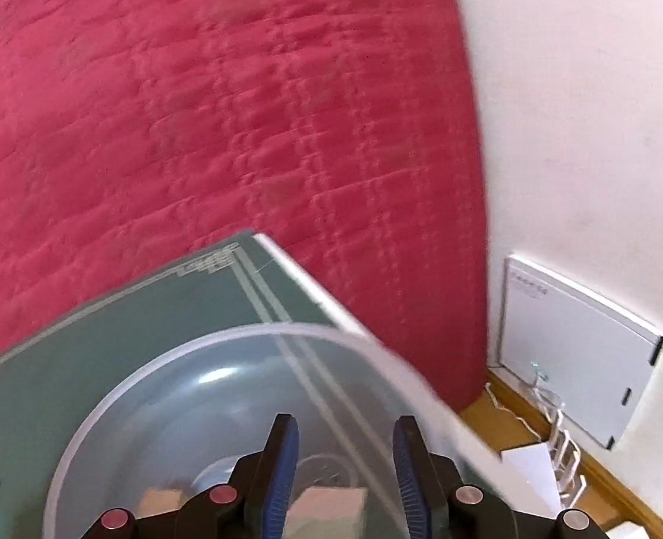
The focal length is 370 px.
### distance from the spot at x=476, y=94 to the spot at x=358, y=331 in inches? Return JSON.
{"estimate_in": 24.9}

### From the camera's point of view, is the spot at x=129, y=171 more than 28 inches away? Return JSON.
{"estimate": false}

### Need depth of the spot at x=358, y=331 from the camera. In inches, please. Return JSON.
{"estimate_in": 11.0}

### Find the distance between the spot at x=161, y=66 and the camera. In inches, please. Return JSON.
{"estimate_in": 16.5}

